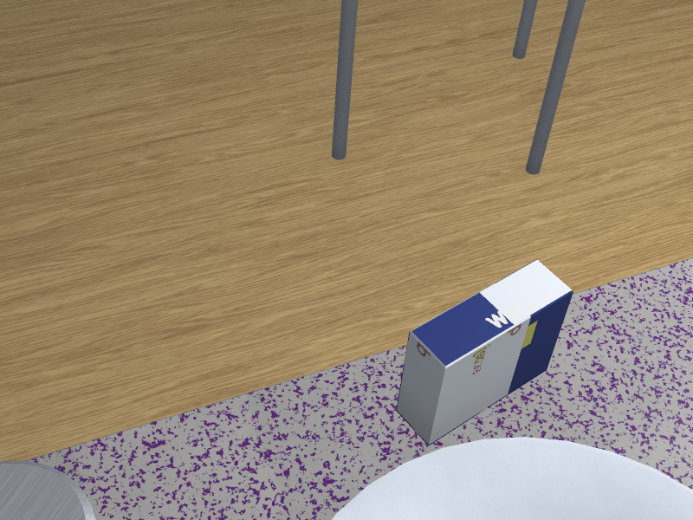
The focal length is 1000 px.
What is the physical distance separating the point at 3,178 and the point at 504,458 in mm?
1544

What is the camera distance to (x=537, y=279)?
51.6cm

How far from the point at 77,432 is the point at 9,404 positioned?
11.9cm

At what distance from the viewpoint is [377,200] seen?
1.87 m

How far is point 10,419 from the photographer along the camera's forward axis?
149.8 centimetres

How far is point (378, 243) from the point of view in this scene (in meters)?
1.79

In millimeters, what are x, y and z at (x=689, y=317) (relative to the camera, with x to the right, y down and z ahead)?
(205, 34, 596)

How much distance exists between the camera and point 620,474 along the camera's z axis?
0.50 m

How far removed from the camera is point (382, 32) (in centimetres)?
224.3

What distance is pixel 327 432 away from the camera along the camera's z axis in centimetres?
52.6

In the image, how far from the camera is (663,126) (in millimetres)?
2074

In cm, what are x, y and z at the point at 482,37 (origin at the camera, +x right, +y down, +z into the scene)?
(30.5, -50.0, 225.3)

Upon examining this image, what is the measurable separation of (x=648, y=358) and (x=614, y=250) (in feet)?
4.21

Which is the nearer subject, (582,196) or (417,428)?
(417,428)

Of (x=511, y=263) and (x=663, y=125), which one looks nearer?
(x=511, y=263)

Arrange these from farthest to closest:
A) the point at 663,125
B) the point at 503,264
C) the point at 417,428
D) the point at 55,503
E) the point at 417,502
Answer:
the point at 663,125
the point at 503,264
the point at 417,428
the point at 417,502
the point at 55,503
